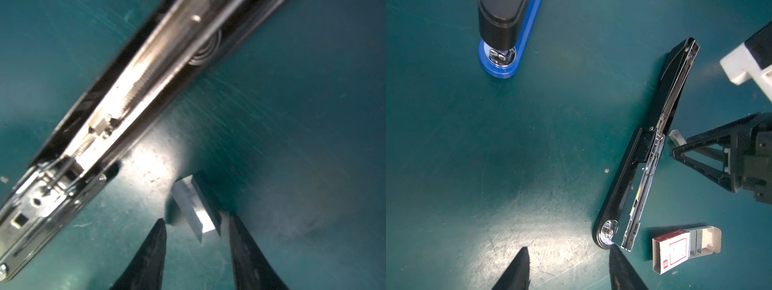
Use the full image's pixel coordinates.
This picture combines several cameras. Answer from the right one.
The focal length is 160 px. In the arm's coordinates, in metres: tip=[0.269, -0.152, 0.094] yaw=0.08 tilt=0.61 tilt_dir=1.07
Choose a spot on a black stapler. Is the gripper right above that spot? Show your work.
Black stapler: pixel (640, 161)
Spot straight below the gripper: (538, 208)
Error right in the image ≈ 0.114 m
Error up in the image ≈ 0.047 m
Image right, in the arm's axes = (cos(yaw), sin(yaw)) = (cos(0.08), sin(0.08)) = (0.997, 0.080)
Image up, in the arm's axes = (-sin(yaw), cos(yaw)) = (-0.080, 0.997)
Move = error right × image right + error up × image up = 0.114 × (0.997, 0.080) + 0.047 × (-0.080, 0.997) = (0.110, 0.056) m
Goal = tip + move = (0.269, -0.152) + (0.110, 0.056) = (0.379, -0.096) m
Length of the move = √(0.110² + 0.056²) = 0.123 m
Lined up (within 0.02 m)? 0.123 ≥ 0.02, so no
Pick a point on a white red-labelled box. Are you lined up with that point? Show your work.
White red-labelled box: pixel (685, 248)
Spot straight below the gripper: (538, 208)
Error right in the image ≈ 0.216 m
Error up in the image ≈ -0.074 m
Image right, in the arm's axes = (cos(yaw), sin(yaw)) = (cos(0.08), sin(0.08)) = (0.997, 0.080)
Image up, in the arm's axes = (-sin(yaw), cos(yaw)) = (-0.080, 0.997)
Move = error right × image right + error up × image up = 0.216 × (0.997, 0.080) + (-0.074) × (-0.080, 0.997) = (0.221, -0.056) m
Goal = tip + move = (0.269, -0.152) + (0.221, -0.056) = (0.490, -0.208) m
Length of the move = √(0.221² + (-0.056)²) = 0.228 m
Lined up (within 0.02 m)? 0.228 ≥ 0.02, so no
